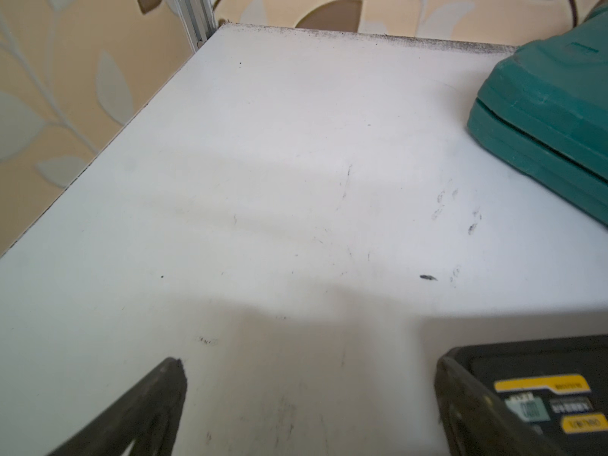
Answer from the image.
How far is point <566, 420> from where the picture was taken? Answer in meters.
0.097 m.

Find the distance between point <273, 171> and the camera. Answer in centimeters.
21.0 cm.

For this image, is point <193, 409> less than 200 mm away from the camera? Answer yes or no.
Yes.

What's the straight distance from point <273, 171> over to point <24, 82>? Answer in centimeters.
23.0 cm.

